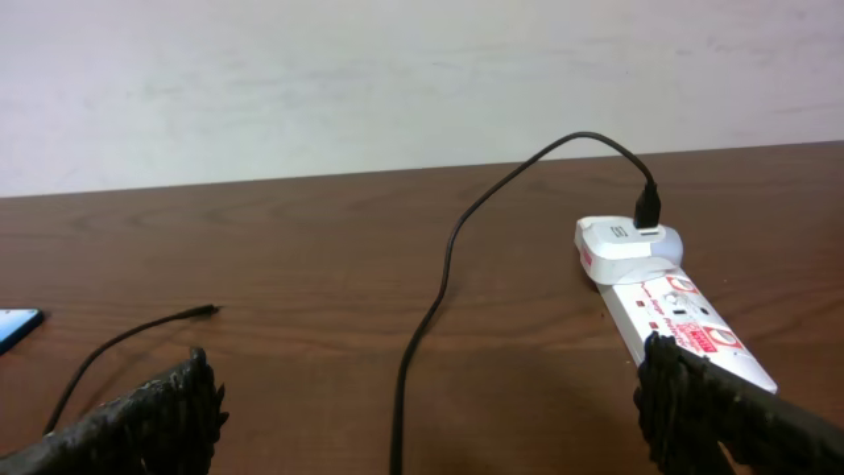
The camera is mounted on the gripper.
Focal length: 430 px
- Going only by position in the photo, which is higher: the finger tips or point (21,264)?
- Point (21,264).
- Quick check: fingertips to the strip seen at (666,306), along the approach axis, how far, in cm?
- 18.3 centimeters.
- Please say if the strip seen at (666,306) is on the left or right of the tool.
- Right.
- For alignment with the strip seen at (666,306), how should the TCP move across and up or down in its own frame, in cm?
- 17.5 centimeters to the right / 10.0 centimeters down.
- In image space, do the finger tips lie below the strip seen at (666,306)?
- Yes.
